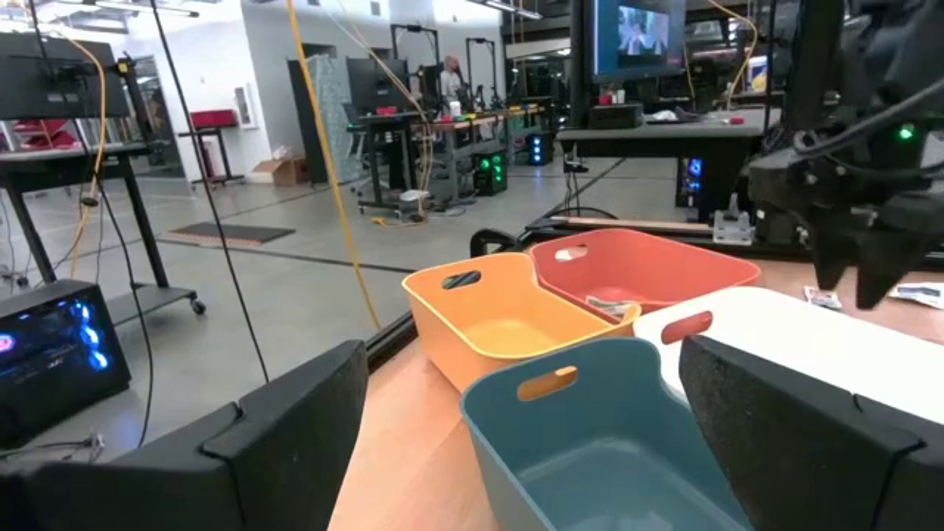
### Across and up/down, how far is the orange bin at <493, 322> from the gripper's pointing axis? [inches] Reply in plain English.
Move 0.3 inches right and 7.3 inches down.

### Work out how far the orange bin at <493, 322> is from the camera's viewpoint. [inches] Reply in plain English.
That's 21.4 inches.

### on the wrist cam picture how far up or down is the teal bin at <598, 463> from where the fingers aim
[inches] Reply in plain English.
About 7.3 inches down.

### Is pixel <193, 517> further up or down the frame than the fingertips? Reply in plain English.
Pixel <193, 517> is further down in the frame.

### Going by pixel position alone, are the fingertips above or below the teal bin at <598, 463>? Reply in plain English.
In the camera image, the fingertips are above the teal bin at <598, 463>.

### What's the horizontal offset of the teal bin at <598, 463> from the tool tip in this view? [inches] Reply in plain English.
Best guess: 2.9 inches right.

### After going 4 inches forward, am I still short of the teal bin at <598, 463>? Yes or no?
yes

